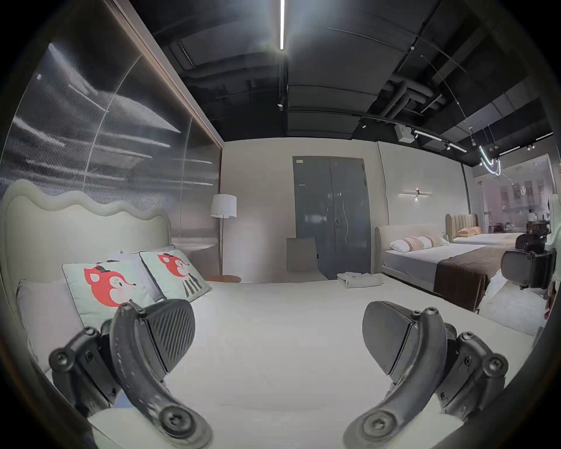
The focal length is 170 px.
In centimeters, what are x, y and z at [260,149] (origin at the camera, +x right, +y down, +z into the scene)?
(-39.1, -145.0, 298.8)

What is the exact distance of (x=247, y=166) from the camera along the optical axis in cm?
297.0

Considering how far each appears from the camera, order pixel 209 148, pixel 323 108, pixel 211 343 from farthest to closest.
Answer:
pixel 209 148, pixel 323 108, pixel 211 343

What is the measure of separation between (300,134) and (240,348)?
3334 millimetres

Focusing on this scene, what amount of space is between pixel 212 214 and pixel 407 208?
12.200 ft

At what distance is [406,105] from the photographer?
250.3cm

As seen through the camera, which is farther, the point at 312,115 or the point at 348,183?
the point at 348,183

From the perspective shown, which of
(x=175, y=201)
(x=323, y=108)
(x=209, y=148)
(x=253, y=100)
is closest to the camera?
(x=175, y=201)

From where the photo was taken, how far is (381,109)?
2672 millimetres

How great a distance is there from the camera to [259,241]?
286.2 cm

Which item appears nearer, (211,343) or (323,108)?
(211,343)

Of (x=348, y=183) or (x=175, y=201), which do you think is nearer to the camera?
(x=175, y=201)

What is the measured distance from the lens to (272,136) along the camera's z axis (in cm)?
299.3

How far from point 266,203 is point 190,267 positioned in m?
2.039

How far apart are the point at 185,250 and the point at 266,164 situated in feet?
6.739

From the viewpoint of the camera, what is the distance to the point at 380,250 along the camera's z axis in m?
2.705

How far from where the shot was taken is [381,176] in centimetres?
295.2

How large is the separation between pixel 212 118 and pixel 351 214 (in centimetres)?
359.0

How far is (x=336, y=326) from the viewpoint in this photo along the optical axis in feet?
1.993

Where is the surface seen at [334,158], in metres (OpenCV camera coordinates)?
(1.053, -1.290, 2.978)

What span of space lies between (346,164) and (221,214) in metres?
2.471

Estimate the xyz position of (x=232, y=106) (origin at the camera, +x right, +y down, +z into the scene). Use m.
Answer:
(-1.081, -2.628, 2.996)

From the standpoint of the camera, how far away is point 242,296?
1.007 metres
